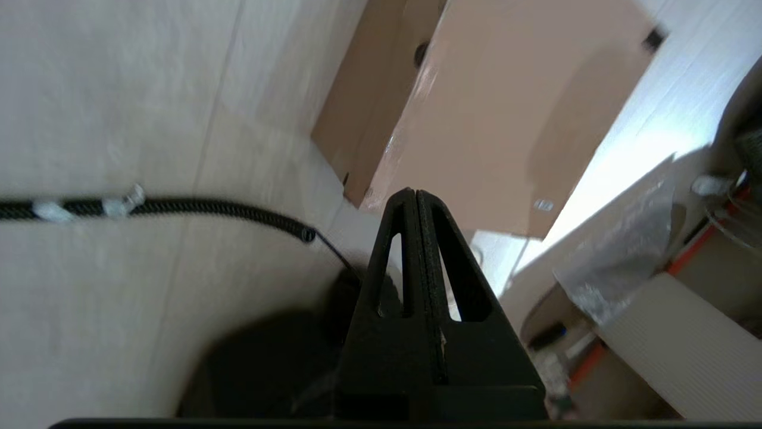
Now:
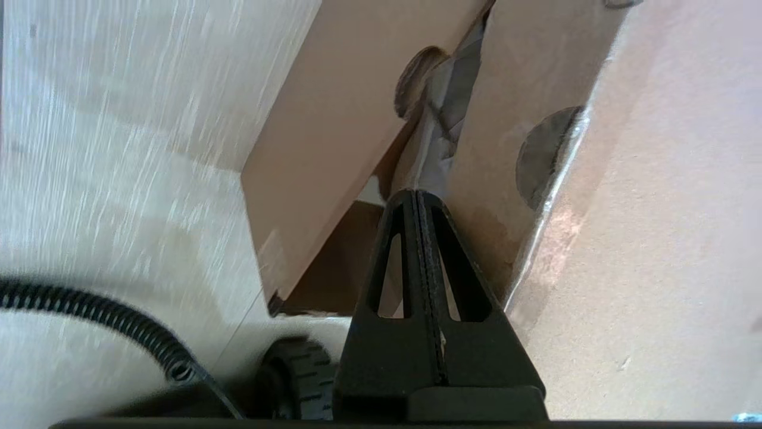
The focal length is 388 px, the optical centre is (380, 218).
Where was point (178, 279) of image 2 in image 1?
[283, 204]
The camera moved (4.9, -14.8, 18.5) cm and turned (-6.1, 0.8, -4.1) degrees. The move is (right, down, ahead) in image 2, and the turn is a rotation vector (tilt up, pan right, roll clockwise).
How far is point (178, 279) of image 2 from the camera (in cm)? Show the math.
In image 1: (283, 204)
Lens distortion: small
With the camera's turn undone = (283, 204) rotated by (6.1, -0.8, 4.1) degrees = (279, 155)
Shift in y = 155 − 279 = -124 px
Pixels from centre = 155 − 218 = -63 px
Depth = (focal length × move down − pixels from centre × move ahead) / shift = (388 × (-14.8) − (-63) × 18.5) / (-124) = (-5742.4 − (-1165.5)) / (-124) = -4576.9 / (-124) = 36.9 cm
